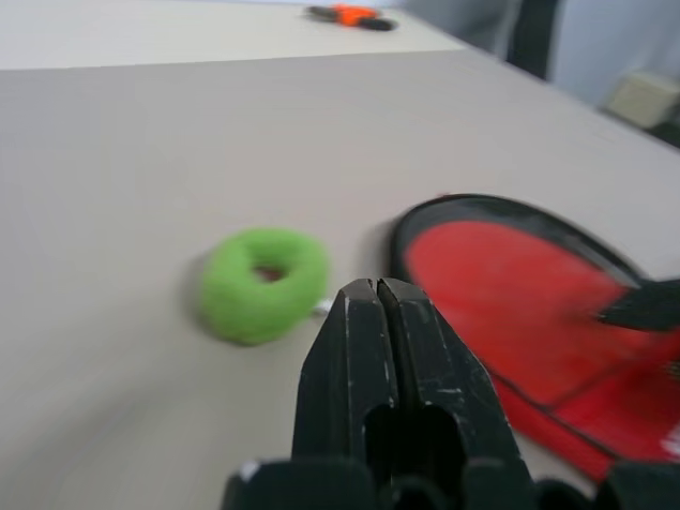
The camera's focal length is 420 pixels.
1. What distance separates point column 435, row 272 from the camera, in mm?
238
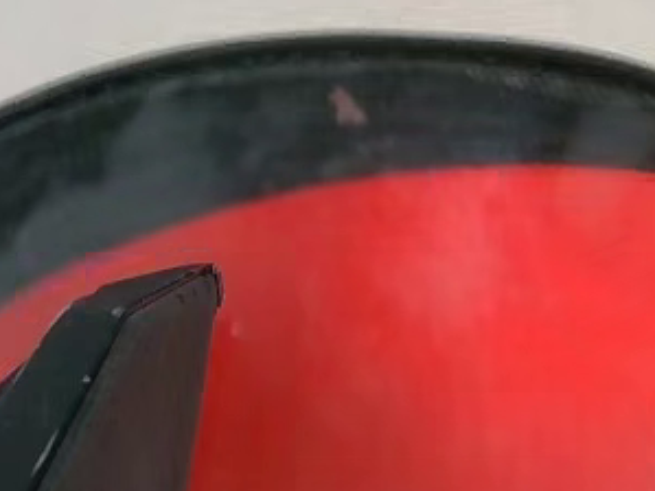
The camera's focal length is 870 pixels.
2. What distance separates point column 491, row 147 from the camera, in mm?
122
